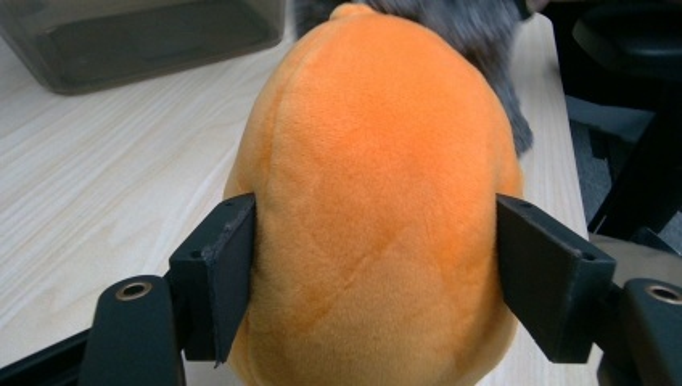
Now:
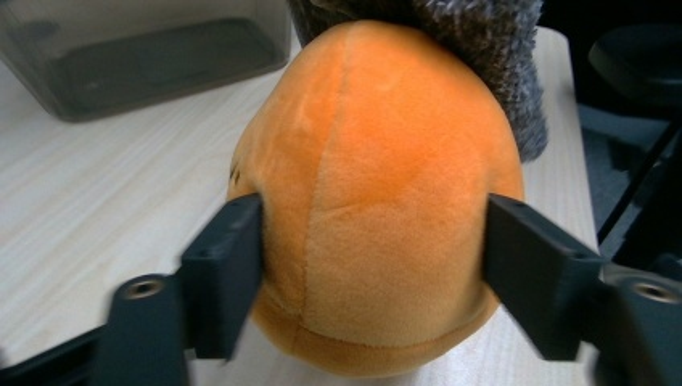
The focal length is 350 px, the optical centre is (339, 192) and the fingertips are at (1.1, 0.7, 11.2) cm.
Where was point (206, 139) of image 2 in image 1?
[204, 111]
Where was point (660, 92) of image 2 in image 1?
[638, 63]
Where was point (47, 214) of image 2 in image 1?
[47, 181]
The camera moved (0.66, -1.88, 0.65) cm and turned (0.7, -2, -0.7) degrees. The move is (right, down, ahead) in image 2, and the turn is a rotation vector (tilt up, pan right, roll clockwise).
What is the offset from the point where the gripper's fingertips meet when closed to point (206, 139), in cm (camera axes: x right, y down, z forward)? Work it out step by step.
Same point in image 1: (204, 111)
Lens distortion: small
Corrected for the turn = (204, 111) rotated by (-0.7, 2, 0.7) degrees = (219, 115)
Shift in y = 115 − 139 = -24 px
Pixels from centre = 115 − 192 = -77 px
Depth = (focal length × move down − pixels from centre × move ahead) ÷ shift = (350 × (-1.88) − (-77) × 0.65) ÷ (-24) = (-658 − (-50.05)) ÷ (-24) = -607.95 ÷ (-24) = 25.3 cm
Right of the camera = (x − centre x) × depth ÷ focal length = (206 − 339) × 25.3 ÷ 350 = -9.6 cm
Down from the camera = (y − centre y) × depth ÷ focal length = (139 − 192) × 25.3 ÷ 350 = -3.8 cm
Offset = (right, down, depth) − fingertips = (-9.6, -3.8, 25.3) − (1.1, 0.7, 11.2) = (-10.7, -4.5, 14.1) cm
Between the fingers? no
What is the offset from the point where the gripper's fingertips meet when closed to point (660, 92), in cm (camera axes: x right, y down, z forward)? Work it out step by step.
Same point in image 1: (638, 63)
Lens distortion: small
Corrected for the turn = (638, 63) rotated by (-0.7, 2, 0.7) degrees = (660, 68)
Shift in y = 68 − 92 = -24 px
Pixels from centre = 68 − 192 = -124 px
Depth = (focal length × move down − pixels from centre × move ahead) ÷ shift = (350 × (-1.88) − (-124) × 0.65) ÷ (-24) = (-658 − (-80.6)) ÷ (-24) = -577.4 ÷ (-24) = 24.1 cm
Right of the camera ≈ 22.4 cm
Down from the camera ≈ -6.9 cm
Offset = (right, down, depth) − fingertips = (22.4, -6.9, 24.1) − (1.1, 0.7, 11.2) = (21.3, -7.6, 12.9) cm
Between the fingers? no
